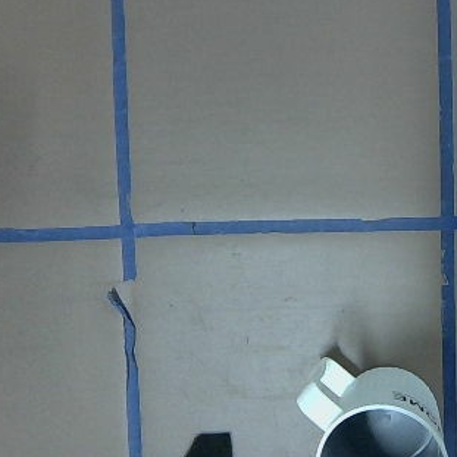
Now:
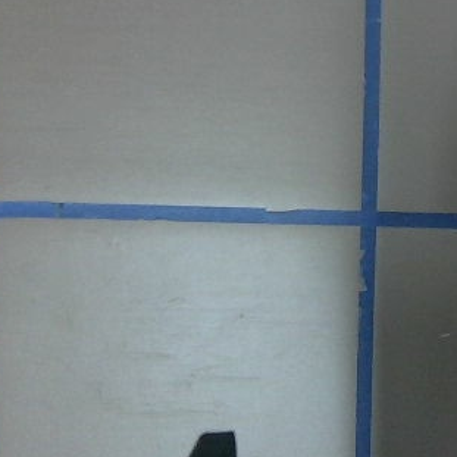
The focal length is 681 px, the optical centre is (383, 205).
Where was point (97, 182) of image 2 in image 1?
[222, 204]
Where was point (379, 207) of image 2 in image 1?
[456, 213]
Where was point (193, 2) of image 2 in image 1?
[296, 52]
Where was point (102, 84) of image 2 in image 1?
[224, 123]
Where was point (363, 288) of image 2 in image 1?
[445, 283]
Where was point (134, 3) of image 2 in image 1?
[249, 57]
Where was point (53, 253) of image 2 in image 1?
[188, 264]
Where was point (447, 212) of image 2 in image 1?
out of view
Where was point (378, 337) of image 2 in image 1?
out of view
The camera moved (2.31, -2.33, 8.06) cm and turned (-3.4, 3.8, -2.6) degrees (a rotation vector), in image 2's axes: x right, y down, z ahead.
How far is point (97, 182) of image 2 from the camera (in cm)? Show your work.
Same point in image 1: (222, 204)
Lens distortion: small
Without the rotation = (222, 204) rotated by (3.4, -3.8, 2.6) degrees = (174, 155)
Parallax in x = 174 - 97 = 77 px
Pixels from centre = 174 - 383 = -209 px
Depth = (focal length * move right - pixels from centre * move ahead) / parallax = (681 * 2.31 - (-209) * 8.06) / 77 = (1573.11 - (-1684.54)) / 77 = 3257.65 / 77 = 42.3 cm
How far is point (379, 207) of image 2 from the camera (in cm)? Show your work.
Same point in image 1: (456, 213)
Lens distortion: small
Without the rotation = (456, 213) rotated by (3.4, -3.8, 2.6) degrees = (411, 175)
Parallax in x = 411 - 379 = 32 px
Pixels from centre = 411 - 383 = 28 px
Depth = (focal length * move right - pixels from centre * move ahead) / parallax = (681 * 2.31 - 28 * 8.06) / 32 = (1573.11 - 225.68) / 32 = 1347.43 / 32 = 42.1 cm
